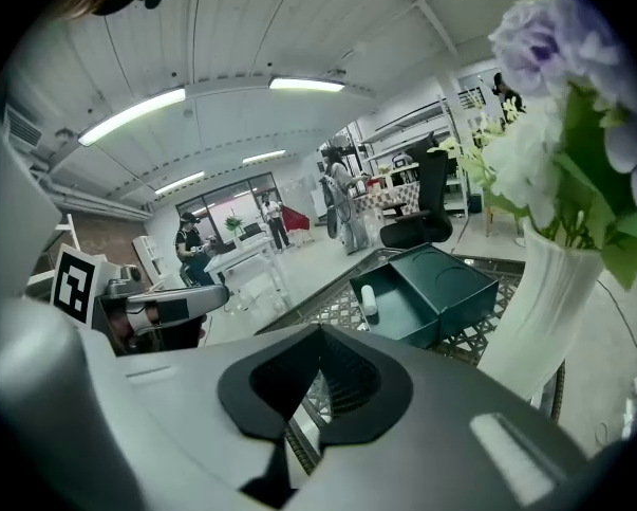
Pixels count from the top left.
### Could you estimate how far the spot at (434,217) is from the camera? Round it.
0.99 metres.

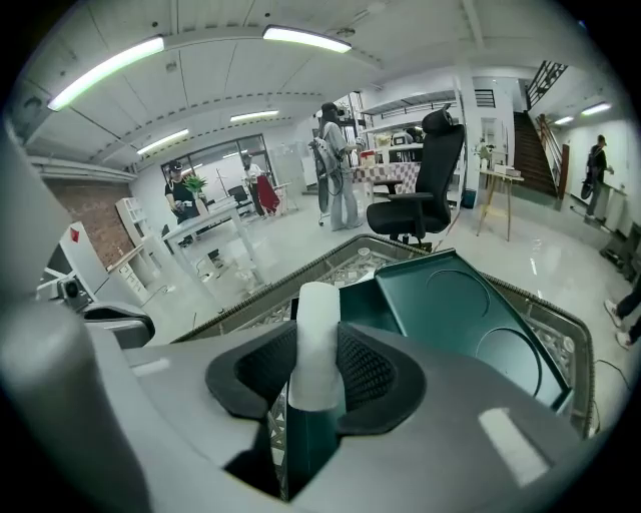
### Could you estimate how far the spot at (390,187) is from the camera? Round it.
1.15 metres.

